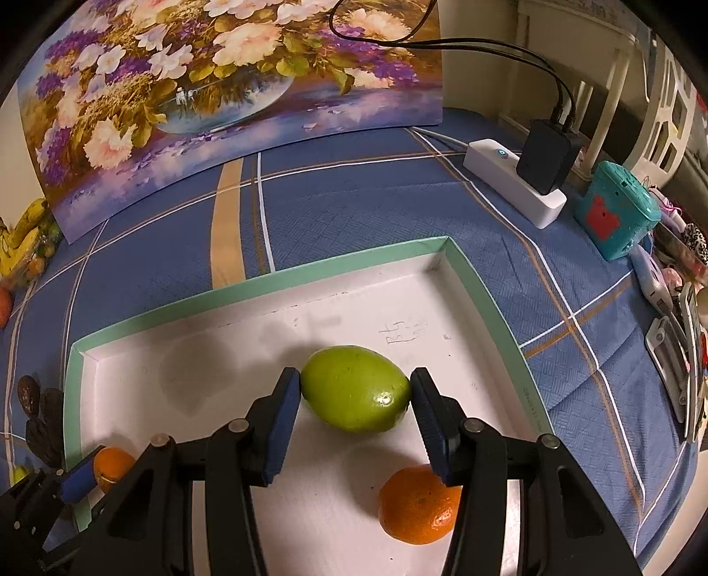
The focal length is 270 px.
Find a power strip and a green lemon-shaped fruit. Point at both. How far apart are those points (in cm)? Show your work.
Power strip: pixel (513, 186), depth ≈ 21.1 cm
Green lemon-shaped fruit: pixel (354, 388), depth ≈ 10.2 cm
Difference across the image ≈ 21.2 cm
Depth difference = 21.1 − 10.2 = 10.9 cm
Total distance = √(difference across the image² + depth difference²) = √(21.2² + 10.9²) = 23.8 cm
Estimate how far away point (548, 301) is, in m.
0.164
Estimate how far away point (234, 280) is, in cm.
17.4
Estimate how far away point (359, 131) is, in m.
0.293
